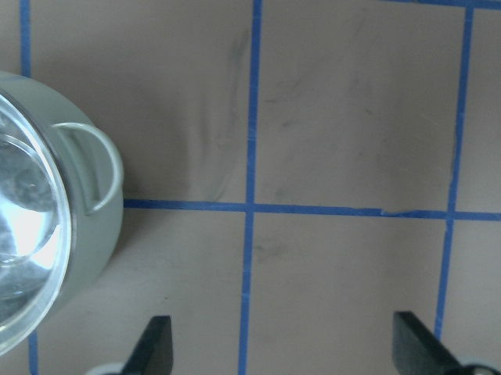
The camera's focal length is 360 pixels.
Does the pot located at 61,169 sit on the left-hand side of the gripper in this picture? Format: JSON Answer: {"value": true}
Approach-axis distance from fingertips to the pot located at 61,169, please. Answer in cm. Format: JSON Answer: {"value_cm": 11.0}
